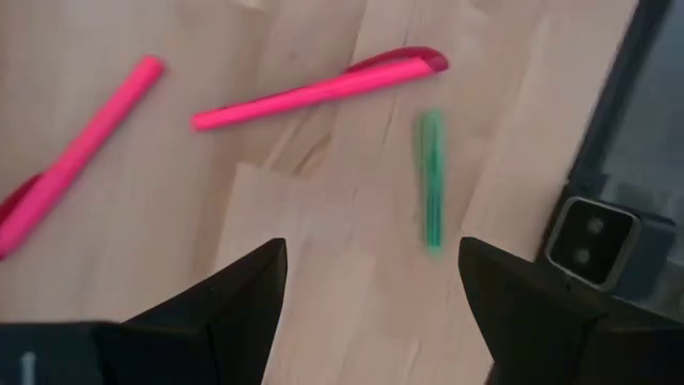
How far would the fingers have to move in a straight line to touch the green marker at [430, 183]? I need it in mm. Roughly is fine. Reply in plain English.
The gap is 104 mm.

